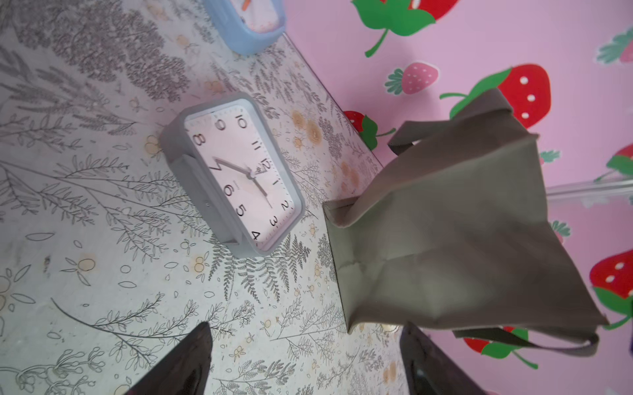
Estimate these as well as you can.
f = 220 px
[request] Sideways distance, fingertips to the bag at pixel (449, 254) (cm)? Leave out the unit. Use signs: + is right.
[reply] 18.7
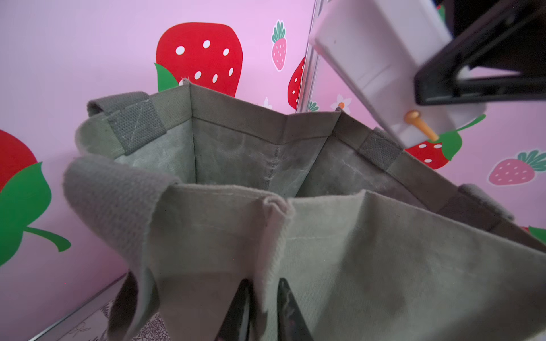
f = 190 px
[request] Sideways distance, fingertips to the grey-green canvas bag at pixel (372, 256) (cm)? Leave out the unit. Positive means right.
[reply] 5.9
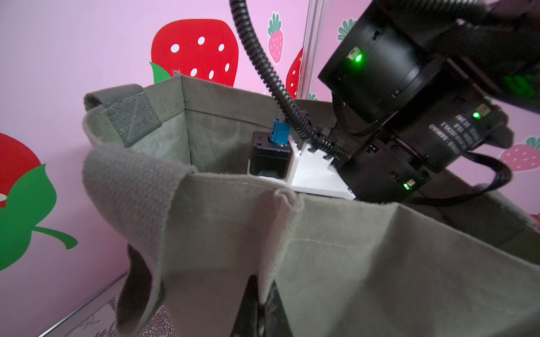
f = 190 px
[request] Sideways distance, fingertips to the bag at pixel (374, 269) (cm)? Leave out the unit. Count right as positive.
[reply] 5.9
